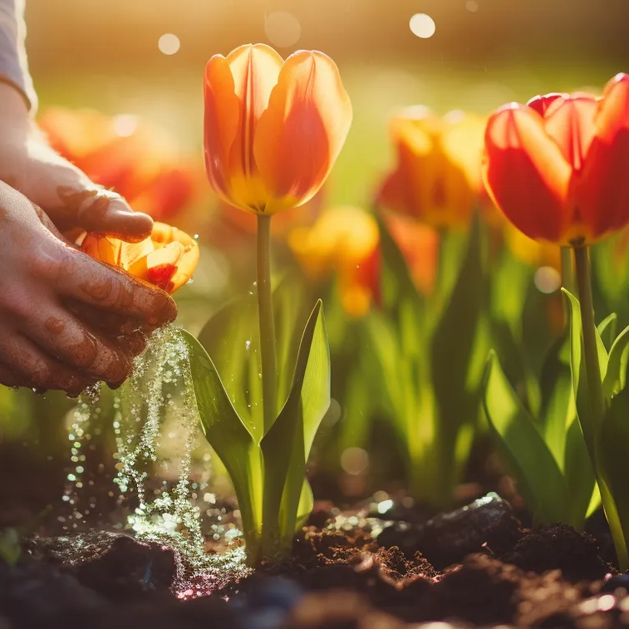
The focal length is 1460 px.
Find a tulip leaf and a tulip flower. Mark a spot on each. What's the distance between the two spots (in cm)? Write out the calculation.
Tulip leaf: pixel (460, 351), depth ≈ 88.6 cm
Tulip flower: pixel (570, 184), depth ≈ 72.0 cm
Offset across the image ≈ 8.9 cm
Depth offset = 88.6 − 72.0 = 16.6 cm
Distance = √(offset across the image² + depth offset²) = √(8.9² + 16.6²) = 18.8 cm
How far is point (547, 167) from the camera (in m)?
0.723
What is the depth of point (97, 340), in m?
0.742
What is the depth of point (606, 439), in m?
0.709
